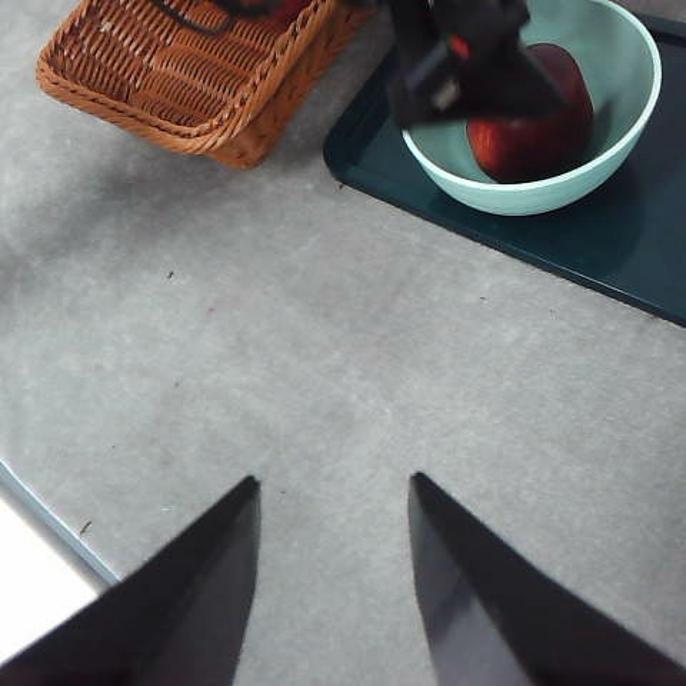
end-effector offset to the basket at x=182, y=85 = Left 108 mm, up 76 mm, forward 400 mm
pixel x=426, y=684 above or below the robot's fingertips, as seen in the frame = Below
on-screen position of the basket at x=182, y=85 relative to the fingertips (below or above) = Above
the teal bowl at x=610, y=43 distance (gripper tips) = 299 mm
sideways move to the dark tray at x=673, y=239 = Right 165 mm
